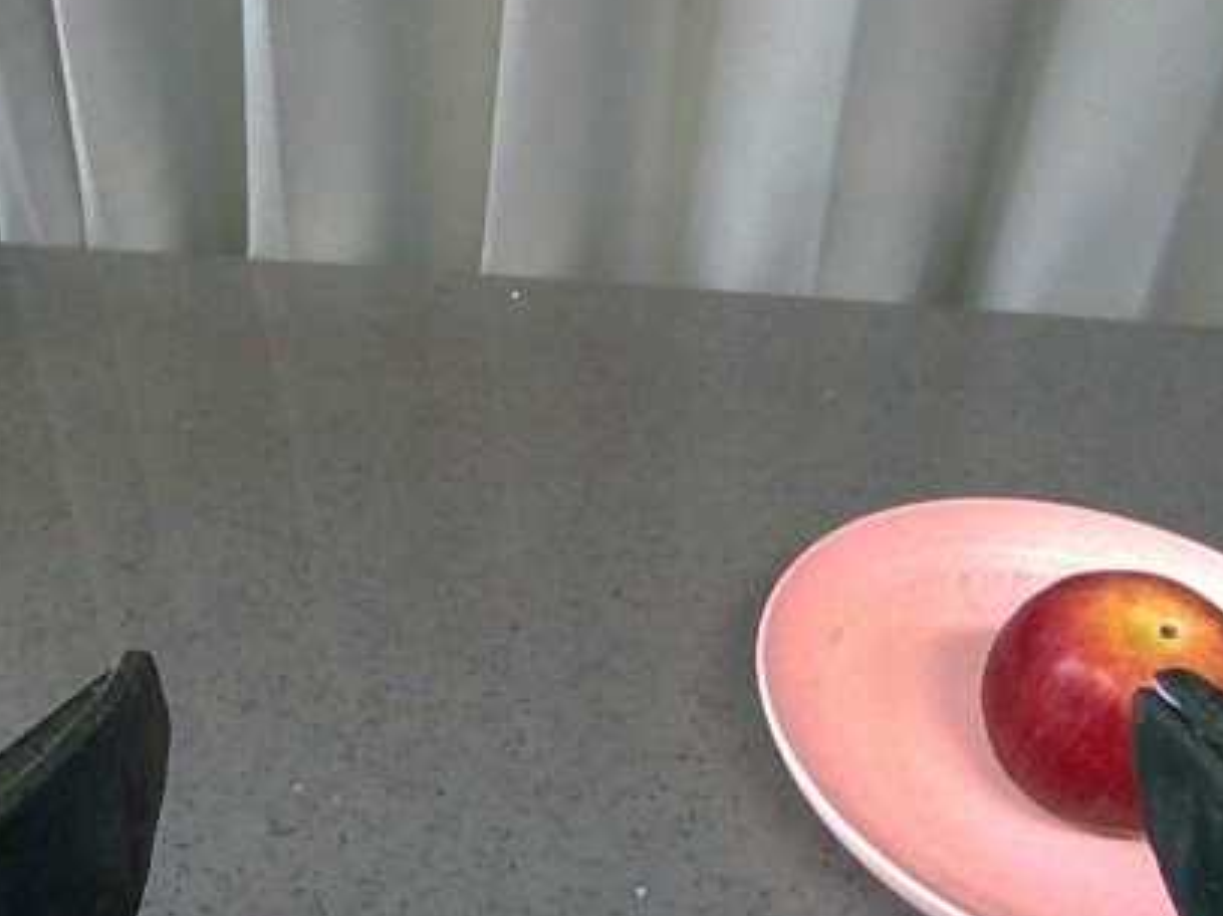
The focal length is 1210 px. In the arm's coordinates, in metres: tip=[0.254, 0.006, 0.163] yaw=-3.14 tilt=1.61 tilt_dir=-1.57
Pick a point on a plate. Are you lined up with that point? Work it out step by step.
Plate: at (893, 709)
Spot straight below the gripper: below the picture
Error right in the picture ≈ 0.127 m
Error up in the picture ≈ 0.256 m
Picture right, in the arm's axes = (cos(yaw), sin(yaw)) = (cos(-3.14), sin(-3.14)) = (-1.000, -0.002)
Picture up, in the arm's axes = (-sin(yaw), cos(yaw)) = (0.002, -1.000)
Move = error right * picture right + error up * picture up = 0.127 * (-1.000, -0.002) + 0.256 * (0.002, -1.000) = (-0.126, -0.256) m
Goal = tip + move = (0.254, 0.006) + (-0.126, -0.256) = (0.128, -0.250) m
Distance to move = sqrt((-0.126)^2 + (-0.256)^2) = 0.285 m
Lined up (within 0.02 m)? 0.285 >= 0.02, so no
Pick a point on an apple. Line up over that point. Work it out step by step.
Apple: at (1104, 682)
Spot straight below the gripper: below the picture
Error right in the picture ≈ 0.167 m
Error up in the picture ≈ 0.203 m
Picture right, in the arm's axes = (cos(yaw), sin(yaw)) = (cos(-3.14), sin(-3.14)) = (-1.000, -0.002)
Picture up, in the arm's axes = (-sin(yaw), cos(yaw)) = (0.002, -1.000)
Move = error right * picture right + error up * picture up = 0.167 * (-1.000, -0.002) + 0.203 * (0.002, -1.000) = (-0.167, -0.203) m
Goal = tip + move = (0.254, 0.006) + (-0.167, -0.203) = (0.087, -0.197) m
Distance to move = sqrt((-0.167)^2 + (-0.203)^2) = 0.263 m
Lined up already (within 0.02 m)? 0.263 >= 0.02, so no
